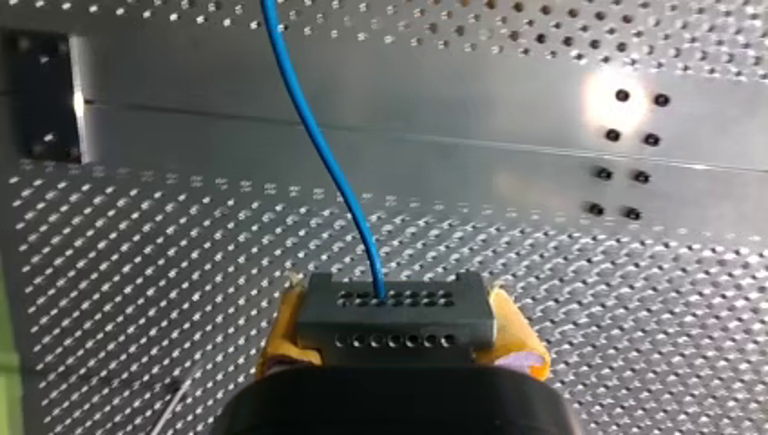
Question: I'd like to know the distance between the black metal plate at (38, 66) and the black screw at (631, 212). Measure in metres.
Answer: 0.476 metres

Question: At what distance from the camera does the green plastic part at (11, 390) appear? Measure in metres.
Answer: 0.523 metres

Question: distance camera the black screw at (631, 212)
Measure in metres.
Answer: 0.442 metres

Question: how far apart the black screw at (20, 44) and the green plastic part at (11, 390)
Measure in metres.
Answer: 0.325 metres

